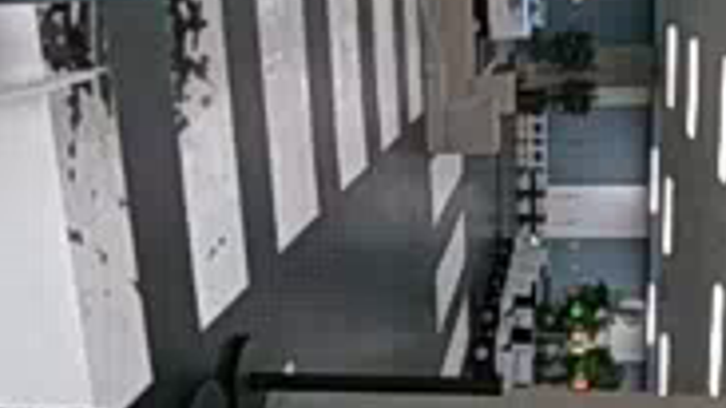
[request] camera to the surface at (168, 204) distance pls
In metres, please. Roughly is fine. Format: JSON
[reply] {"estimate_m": 2.5}
[request] What is the distance between the camera and the surface at (319, 73), in metres? Roughly is fine. Format: JSON
[reply] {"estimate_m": 3.9}
[request] depth from camera for the surface at (109, 184)
In metres, please. Roughly is fine. Format: JSON
[reply] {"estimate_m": 2.2}
[request] From the viewpoint of this shot, is the surface at (172, 124) under 2 m away? Format: JSON
[reply] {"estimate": false}
[request] From this vantage point, how far off is the surface at (17, 25), in metres? Roughly is fine. Format: JSON
[reply] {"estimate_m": 0.6}
